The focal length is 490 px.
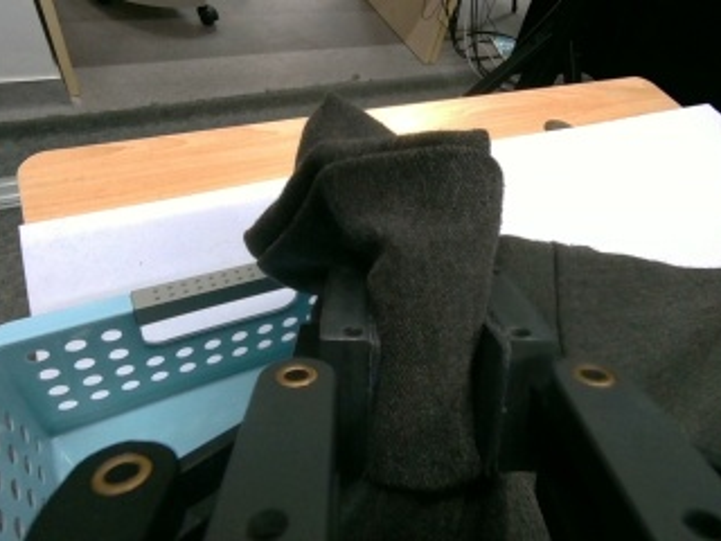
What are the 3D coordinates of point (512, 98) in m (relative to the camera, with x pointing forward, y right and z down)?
(0.600, 0.188, -0.213)

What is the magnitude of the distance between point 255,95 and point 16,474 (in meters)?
1.416

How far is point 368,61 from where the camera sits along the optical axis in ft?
5.593

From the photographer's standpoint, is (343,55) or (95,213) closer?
(95,213)

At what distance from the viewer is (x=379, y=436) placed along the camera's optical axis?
0.085 meters

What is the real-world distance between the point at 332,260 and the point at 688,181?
0.569 metres

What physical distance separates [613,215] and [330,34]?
1.549 metres

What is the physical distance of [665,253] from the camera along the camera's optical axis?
45.0cm

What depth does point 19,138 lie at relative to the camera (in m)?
1.193

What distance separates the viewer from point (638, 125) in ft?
1.922

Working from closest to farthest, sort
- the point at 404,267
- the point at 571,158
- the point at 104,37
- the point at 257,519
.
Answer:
the point at 257,519
the point at 404,267
the point at 571,158
the point at 104,37

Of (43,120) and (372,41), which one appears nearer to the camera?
(43,120)

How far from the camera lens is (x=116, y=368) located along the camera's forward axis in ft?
0.796

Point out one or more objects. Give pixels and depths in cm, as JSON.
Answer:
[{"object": "cloth", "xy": [415, 215], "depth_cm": 9.0}, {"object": "basket", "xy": [55, 373], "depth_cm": 22.4}]

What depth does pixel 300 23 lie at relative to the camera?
1.757 meters

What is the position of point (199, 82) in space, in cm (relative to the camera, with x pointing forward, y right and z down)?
(144.9, -47.8, -55.8)

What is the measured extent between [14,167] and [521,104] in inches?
44.96

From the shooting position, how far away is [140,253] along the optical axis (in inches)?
13.20
